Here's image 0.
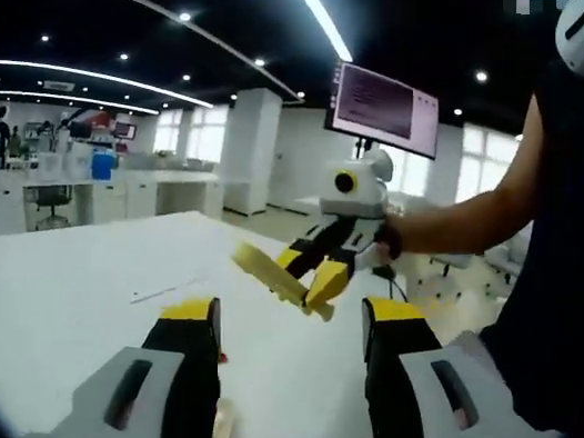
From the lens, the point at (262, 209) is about 5.0 metres away.
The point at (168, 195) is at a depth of 3.3 metres.
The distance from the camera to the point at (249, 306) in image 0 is 0.6 metres.
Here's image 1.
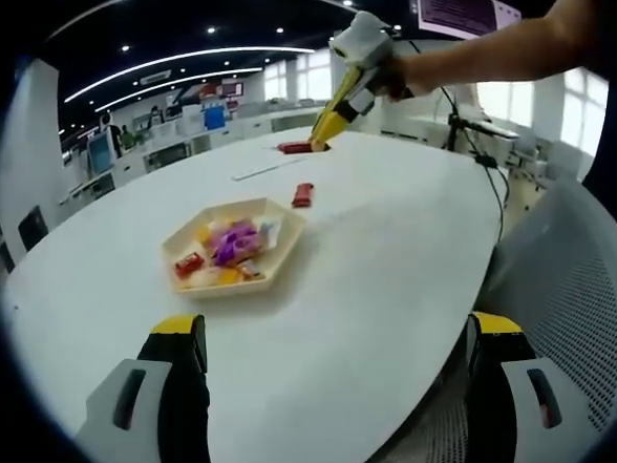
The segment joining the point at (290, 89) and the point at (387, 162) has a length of 6.2 metres.
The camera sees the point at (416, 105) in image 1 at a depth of 3.7 metres.
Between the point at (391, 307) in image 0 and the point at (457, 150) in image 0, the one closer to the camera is the point at (391, 307) in image 0.
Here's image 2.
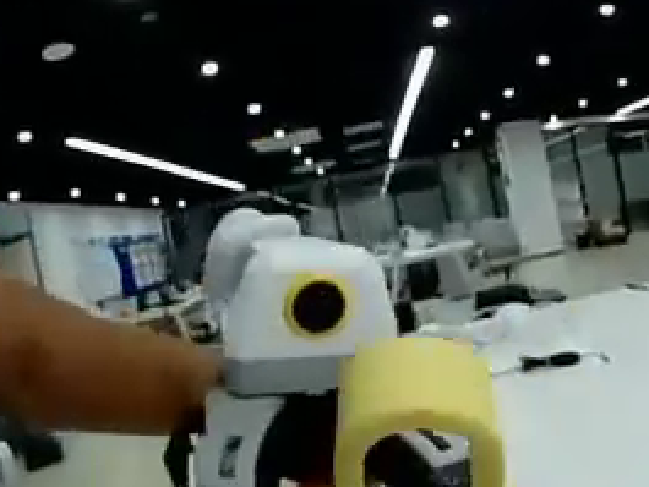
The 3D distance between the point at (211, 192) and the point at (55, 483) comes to 4.0 metres.
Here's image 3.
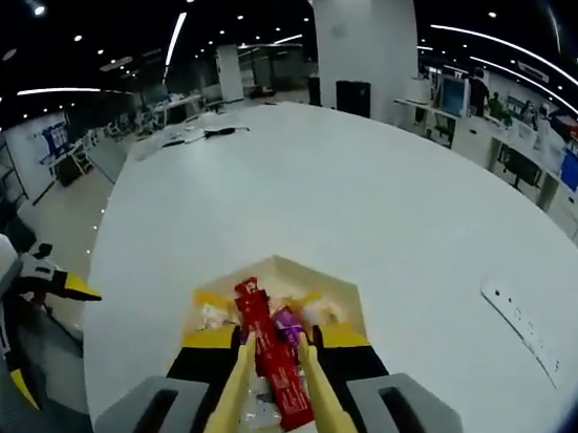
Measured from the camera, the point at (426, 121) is 2.1 metres away.
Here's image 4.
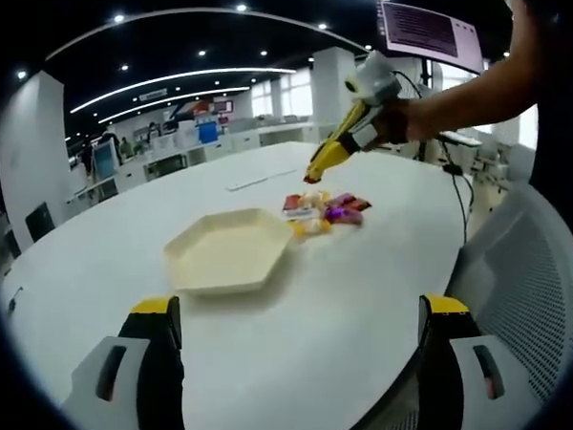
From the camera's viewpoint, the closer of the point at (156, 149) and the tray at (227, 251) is the tray at (227, 251).
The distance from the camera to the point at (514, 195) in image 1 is 1.8 metres.
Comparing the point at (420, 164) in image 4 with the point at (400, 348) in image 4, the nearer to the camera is the point at (400, 348) in image 4.
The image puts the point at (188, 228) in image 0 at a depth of 1.1 metres.
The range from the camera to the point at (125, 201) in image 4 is 0.7 metres.
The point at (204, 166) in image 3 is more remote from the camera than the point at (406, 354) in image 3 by 0.4 metres.
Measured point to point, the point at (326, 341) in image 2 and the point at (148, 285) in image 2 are 6.6 metres apart.
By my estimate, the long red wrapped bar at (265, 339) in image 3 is 0.2 metres from the camera.
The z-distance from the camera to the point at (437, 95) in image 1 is 3.2 metres.
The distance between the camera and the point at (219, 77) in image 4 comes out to 5.2 metres.
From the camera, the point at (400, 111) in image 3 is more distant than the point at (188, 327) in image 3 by 2.0 metres.
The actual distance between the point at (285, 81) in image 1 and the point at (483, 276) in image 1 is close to 6.8 metres.
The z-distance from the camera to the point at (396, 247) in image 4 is 0.3 metres.
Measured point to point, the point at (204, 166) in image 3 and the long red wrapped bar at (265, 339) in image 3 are 0.6 metres apart.
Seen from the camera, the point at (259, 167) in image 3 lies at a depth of 0.6 metres.
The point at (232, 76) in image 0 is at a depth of 4.0 metres.
